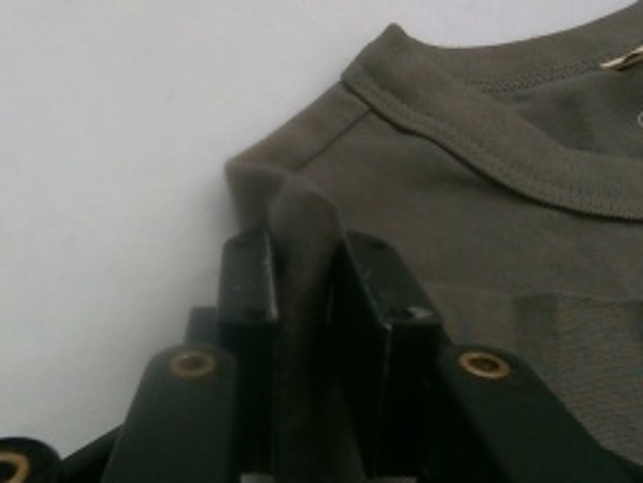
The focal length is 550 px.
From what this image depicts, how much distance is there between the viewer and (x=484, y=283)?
0.106 metres

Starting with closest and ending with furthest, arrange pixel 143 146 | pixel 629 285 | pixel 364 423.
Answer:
pixel 364 423
pixel 629 285
pixel 143 146

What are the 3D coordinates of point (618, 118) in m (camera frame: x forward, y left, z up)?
(0.145, -0.071, 0.030)

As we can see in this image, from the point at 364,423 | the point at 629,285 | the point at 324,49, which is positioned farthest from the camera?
the point at 324,49

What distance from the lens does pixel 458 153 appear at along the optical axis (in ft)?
0.401

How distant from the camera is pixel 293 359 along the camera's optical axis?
9.1 centimetres

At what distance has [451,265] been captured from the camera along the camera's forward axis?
0.350 ft

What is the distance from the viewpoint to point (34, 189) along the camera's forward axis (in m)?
0.121

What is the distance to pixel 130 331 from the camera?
0.106 m

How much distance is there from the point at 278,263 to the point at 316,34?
0.290 ft

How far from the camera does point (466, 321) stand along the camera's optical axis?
101 mm

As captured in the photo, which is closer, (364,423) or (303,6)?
(364,423)

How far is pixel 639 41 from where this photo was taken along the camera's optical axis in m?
0.168

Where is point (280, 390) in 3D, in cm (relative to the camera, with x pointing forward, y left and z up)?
(8.3, 0.6, -2.3)

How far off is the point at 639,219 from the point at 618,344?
0.098ft

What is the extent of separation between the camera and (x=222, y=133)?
137 millimetres

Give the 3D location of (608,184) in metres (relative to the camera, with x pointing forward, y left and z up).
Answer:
(0.125, -0.059, 0.012)

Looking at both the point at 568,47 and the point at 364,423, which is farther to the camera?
the point at 568,47

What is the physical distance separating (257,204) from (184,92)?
0.168ft

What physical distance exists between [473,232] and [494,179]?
0.015 meters

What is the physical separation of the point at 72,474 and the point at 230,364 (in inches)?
0.87

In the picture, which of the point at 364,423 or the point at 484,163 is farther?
the point at 484,163
